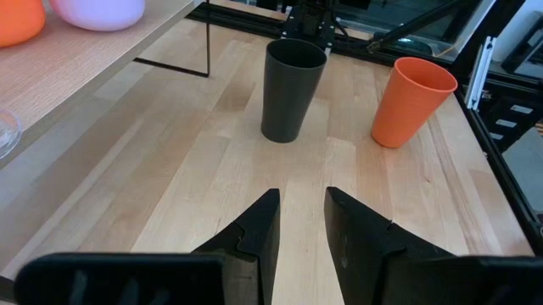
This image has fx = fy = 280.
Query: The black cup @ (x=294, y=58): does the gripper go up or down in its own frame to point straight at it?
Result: It's up.
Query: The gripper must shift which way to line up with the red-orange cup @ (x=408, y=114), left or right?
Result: Right, as far as I can tell.
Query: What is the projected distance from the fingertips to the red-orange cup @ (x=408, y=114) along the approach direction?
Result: 28.5 centimetres or so.
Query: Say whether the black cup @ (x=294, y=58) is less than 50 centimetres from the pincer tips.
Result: Yes
